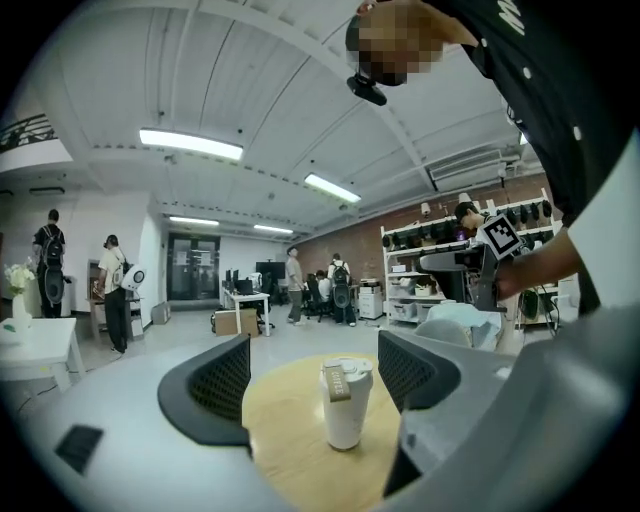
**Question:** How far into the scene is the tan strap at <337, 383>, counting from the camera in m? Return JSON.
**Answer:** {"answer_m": 0.17}

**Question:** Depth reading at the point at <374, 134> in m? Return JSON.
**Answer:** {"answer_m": 1.71}

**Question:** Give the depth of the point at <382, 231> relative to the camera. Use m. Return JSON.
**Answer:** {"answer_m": 3.06}

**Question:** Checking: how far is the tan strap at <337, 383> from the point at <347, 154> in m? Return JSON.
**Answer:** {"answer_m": 2.73}

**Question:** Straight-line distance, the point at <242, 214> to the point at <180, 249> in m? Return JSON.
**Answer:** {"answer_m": 2.70}

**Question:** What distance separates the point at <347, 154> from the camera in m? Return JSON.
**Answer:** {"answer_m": 2.14}

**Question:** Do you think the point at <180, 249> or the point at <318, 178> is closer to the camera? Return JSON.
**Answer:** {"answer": "point at <318, 178>"}

